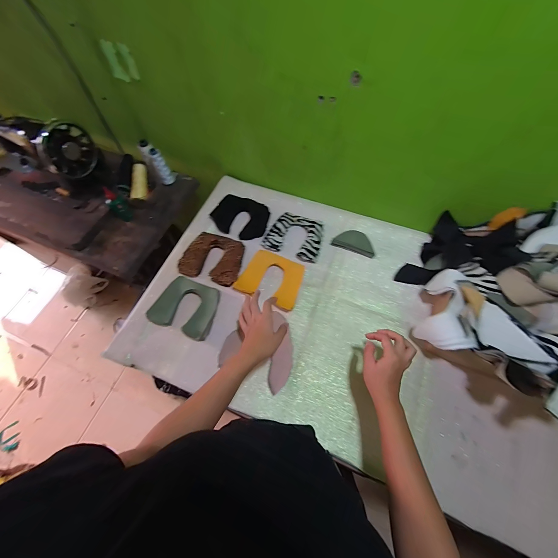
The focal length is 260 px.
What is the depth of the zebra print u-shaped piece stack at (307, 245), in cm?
71.8
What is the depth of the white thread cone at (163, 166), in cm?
80.3
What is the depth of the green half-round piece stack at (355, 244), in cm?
70.5
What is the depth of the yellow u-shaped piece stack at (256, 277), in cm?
67.4
